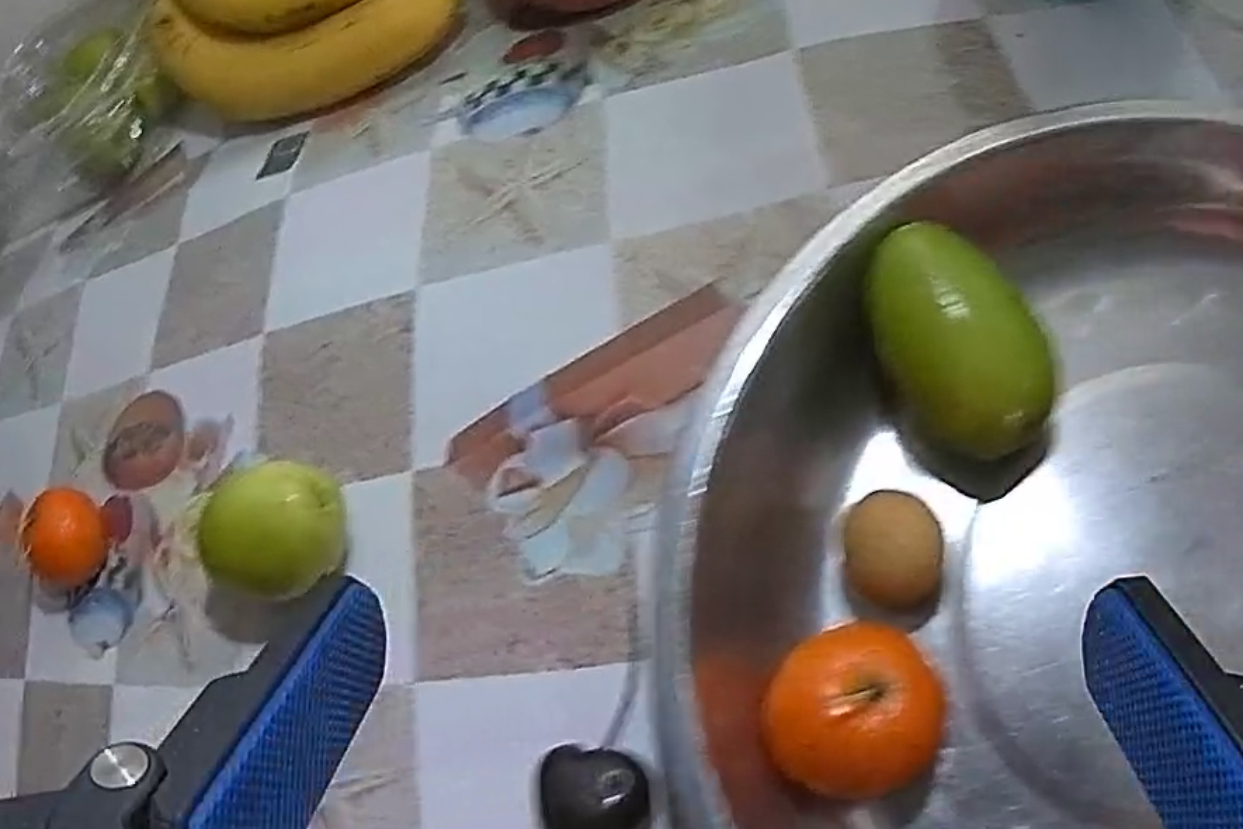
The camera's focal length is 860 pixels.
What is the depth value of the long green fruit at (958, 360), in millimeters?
~181 millimeters.

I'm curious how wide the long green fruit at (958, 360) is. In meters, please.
~0.037 meters.

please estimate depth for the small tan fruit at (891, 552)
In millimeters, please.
~177 millimeters.

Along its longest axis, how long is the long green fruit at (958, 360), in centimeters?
~5.8 centimeters.

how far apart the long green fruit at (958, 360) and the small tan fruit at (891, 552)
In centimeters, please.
~4.4 centimeters.

